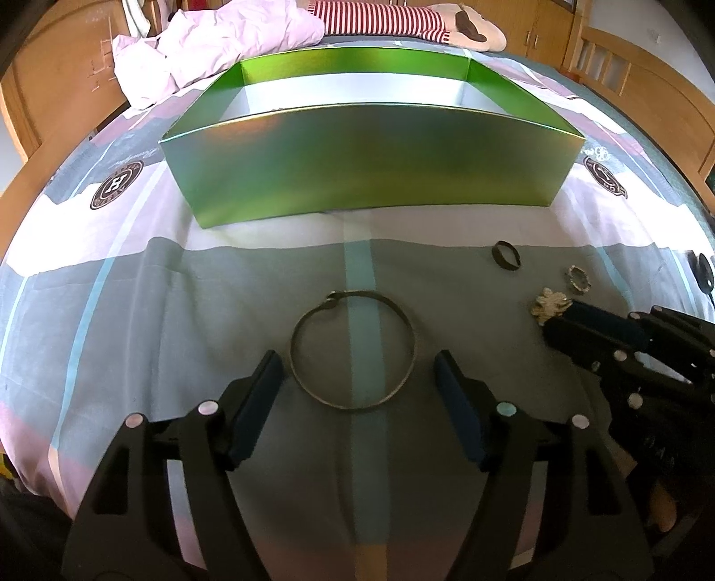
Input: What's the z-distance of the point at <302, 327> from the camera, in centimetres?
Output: 13.0 centimetres
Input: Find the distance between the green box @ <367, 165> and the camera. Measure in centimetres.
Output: 14.3 centimetres
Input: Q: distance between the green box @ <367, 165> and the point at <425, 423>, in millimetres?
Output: 134 millimetres
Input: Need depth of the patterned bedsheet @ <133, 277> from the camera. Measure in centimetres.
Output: 14.3 centimetres
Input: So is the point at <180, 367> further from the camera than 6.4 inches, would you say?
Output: No
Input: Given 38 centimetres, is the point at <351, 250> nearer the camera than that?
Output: Yes
